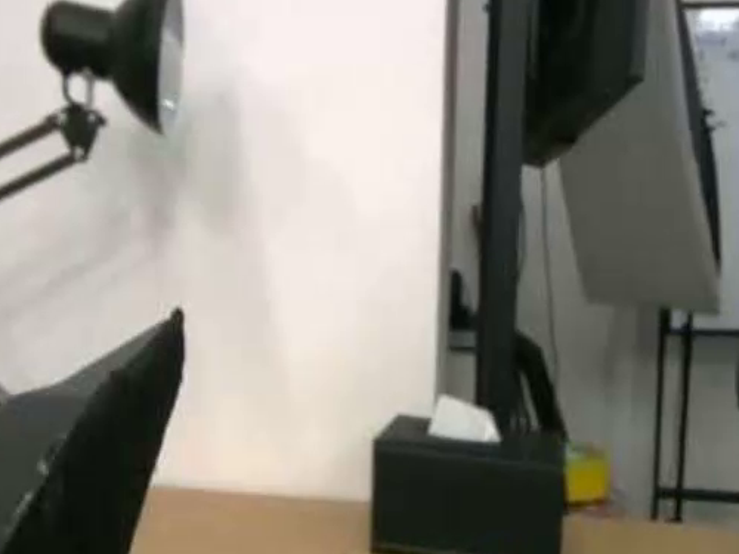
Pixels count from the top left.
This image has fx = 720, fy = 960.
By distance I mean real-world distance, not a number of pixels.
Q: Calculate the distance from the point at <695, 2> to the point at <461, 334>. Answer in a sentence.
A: The point at <695, 2> and the point at <461, 334> are 137 centimetres apart.
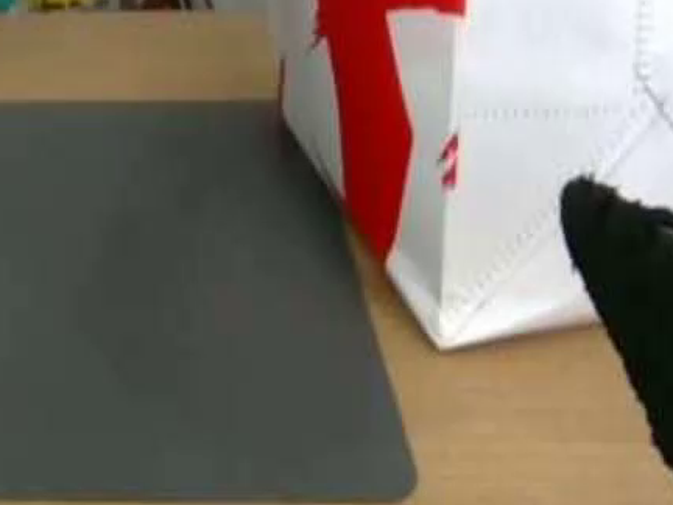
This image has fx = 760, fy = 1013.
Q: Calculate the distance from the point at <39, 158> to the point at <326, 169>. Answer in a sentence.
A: The point at <39, 158> and the point at <326, 169> are 23 centimetres apart.
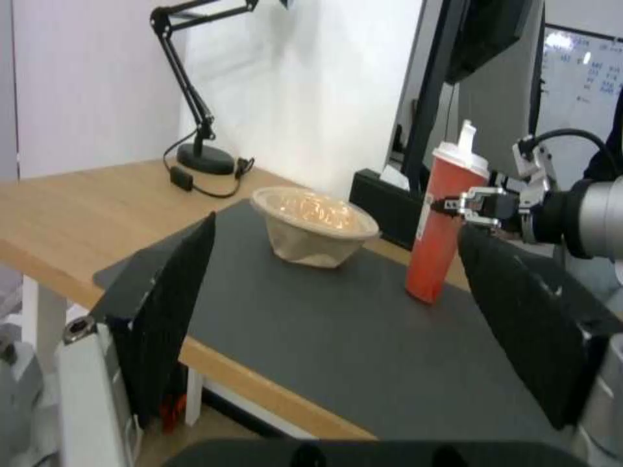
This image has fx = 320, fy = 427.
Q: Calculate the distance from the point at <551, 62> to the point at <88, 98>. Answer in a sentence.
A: The point at <551, 62> and the point at <88, 98> are 283 centimetres apart.
